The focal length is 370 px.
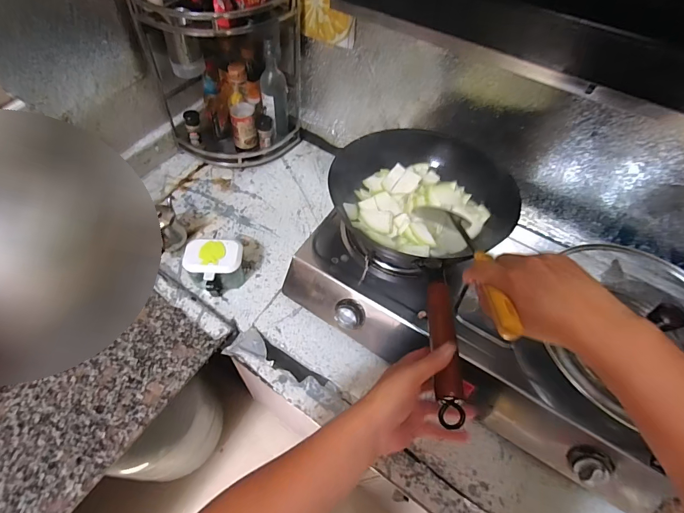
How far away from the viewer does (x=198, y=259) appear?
0.716 meters

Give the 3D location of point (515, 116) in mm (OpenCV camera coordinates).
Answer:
(316, -260, 697)

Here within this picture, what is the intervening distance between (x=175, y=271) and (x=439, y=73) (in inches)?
26.66

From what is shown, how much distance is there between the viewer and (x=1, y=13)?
0.526 meters

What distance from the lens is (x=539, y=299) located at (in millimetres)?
347

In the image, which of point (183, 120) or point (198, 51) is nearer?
point (198, 51)

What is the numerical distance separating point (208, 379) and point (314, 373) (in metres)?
0.677

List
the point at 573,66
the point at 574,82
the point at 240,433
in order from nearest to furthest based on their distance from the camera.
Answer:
the point at 574,82, the point at 573,66, the point at 240,433

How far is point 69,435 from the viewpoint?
1.981ft

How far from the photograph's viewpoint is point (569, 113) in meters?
0.652

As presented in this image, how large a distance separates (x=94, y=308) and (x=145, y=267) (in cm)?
14.0

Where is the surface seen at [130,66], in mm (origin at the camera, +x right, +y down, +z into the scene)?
(-454, -407, 743)

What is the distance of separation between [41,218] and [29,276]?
10.9 centimetres

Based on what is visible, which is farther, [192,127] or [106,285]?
[192,127]

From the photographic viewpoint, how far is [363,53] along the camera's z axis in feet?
2.502

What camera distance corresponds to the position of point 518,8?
3.540 feet

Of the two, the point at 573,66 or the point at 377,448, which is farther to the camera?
the point at 573,66

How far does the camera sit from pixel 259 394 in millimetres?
1309

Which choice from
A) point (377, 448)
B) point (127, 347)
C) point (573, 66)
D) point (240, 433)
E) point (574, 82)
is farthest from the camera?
point (240, 433)

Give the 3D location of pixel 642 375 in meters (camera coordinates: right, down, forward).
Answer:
(0.224, 0.089, 0.304)

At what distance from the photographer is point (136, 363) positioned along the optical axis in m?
0.671

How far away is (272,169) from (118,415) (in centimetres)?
64.2

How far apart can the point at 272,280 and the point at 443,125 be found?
49.1cm
